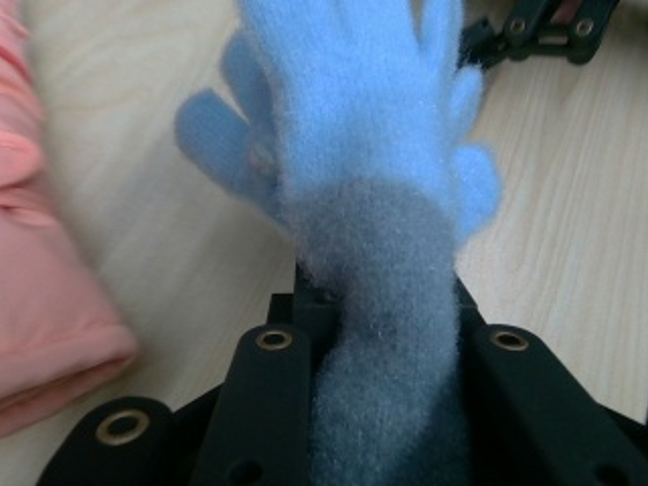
Question: What's the depth to the surface at [391, 237]?
(1) 3 in (2) 7 in (3) 2 in
Answer: 1

Question: What's the depth to the blue glove at pixel [373, 152]?
(1) 2 in (2) 3 in (3) 6 in
Answer: 2

Question: What's the depth to the surface at [276, 88]?
(1) 8 in (2) 4 in
Answer: 2

Question: What's the depth to the surface at [197, 199]?
(1) 6 in (2) 17 in (3) 10 in (4) 29 in
Answer: 1

Question: What's the depth to the surface at [491, 185]?
(1) 4 in (2) 6 in
Answer: 1

